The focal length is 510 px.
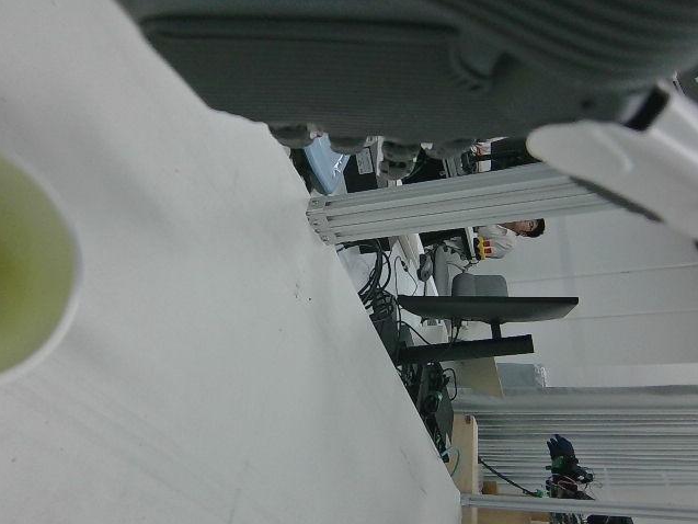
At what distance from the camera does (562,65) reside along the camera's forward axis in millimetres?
67

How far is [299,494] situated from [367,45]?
1.935ft

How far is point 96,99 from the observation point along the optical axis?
1.177 feet

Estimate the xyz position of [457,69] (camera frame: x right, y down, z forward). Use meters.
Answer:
(0.017, -0.030, 0.079)

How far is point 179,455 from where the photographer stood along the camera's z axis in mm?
404

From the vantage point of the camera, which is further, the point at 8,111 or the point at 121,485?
the point at 121,485

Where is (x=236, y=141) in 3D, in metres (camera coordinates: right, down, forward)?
(-0.118, -0.125, 0.527)

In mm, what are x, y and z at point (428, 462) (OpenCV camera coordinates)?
(186, 464, 1177)

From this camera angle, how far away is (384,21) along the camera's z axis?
0.074 meters

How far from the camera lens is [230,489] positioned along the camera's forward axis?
1.518 feet

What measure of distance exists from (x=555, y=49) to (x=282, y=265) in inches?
21.36

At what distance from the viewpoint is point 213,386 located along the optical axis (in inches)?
17.83

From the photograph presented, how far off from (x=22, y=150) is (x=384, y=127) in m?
0.291

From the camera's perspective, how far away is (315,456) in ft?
2.066

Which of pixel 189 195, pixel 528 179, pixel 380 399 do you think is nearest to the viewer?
pixel 189 195

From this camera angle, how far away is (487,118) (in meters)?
0.090

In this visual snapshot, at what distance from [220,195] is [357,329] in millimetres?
389

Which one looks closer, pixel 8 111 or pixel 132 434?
pixel 8 111

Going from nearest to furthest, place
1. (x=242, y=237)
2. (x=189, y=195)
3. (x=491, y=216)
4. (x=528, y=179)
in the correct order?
1. (x=189, y=195)
2. (x=242, y=237)
3. (x=528, y=179)
4. (x=491, y=216)

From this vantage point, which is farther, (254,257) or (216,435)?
(254,257)

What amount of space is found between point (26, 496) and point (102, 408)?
0.066 meters

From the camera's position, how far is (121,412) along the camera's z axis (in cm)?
35.4

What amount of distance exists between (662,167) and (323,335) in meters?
0.573
